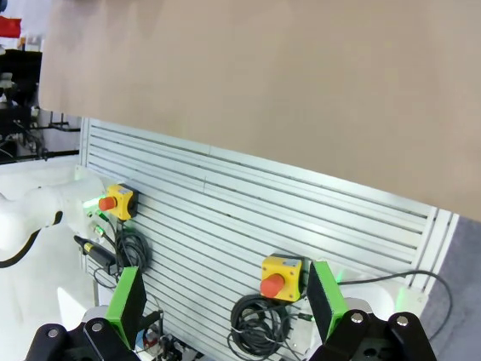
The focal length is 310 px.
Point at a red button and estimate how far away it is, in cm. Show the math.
Position in the image: (273, 283)
Edge pixels: (260, 286), (283, 286)
Size in pixels = 283 - 260 = 23 px
True size ≈ 4.1 cm
Depth = focal length × true size / size in pixels = 310 × 4.1 / 23 = 55.3 cm
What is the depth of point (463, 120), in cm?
30.5
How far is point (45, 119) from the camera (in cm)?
257.7
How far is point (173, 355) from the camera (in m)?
0.81
